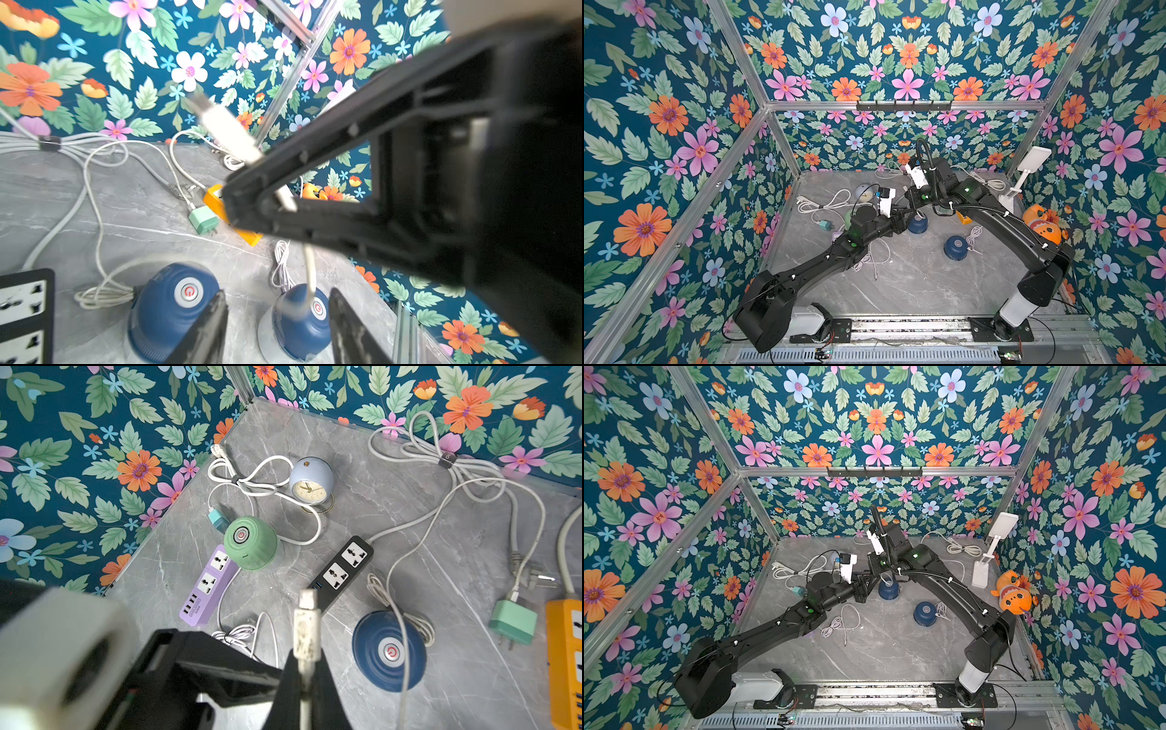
For the purple power strip located at (x=206, y=583) versus the mint grinder located at (x=250, y=542), closer to the camera is the mint grinder.
The depth at the spot at (x=348, y=529) is 0.42 m.
As for the spot at (x=227, y=425) and the spot at (x=379, y=423), the farther away is the spot at (x=227, y=425).
From the viewpoint of this photo, the spot at (x=289, y=495) is 0.48 m away.
The spot at (x=406, y=489) lies at roughly 0.42 m from the camera.
